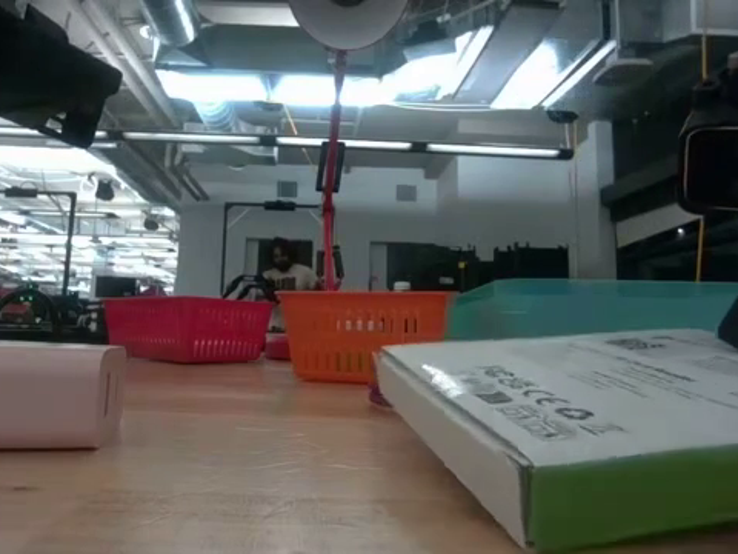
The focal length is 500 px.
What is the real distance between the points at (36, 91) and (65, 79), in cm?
1.5
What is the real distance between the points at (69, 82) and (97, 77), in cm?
1.3
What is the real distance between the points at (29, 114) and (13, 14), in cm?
5.0
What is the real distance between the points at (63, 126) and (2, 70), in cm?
10.6
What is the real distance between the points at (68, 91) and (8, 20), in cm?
3.8
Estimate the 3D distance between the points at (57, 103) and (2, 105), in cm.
3.5
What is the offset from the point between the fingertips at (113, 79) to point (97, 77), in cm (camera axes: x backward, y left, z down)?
0.4, 0.5, 0.1
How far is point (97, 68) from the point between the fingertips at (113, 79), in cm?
0.8
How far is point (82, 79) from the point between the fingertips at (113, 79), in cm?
1.3
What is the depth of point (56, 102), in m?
0.247
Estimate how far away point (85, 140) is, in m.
0.339
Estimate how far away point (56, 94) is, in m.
0.239
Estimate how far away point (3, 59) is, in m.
0.234
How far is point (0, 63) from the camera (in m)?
0.234
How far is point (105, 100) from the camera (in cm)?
33.9
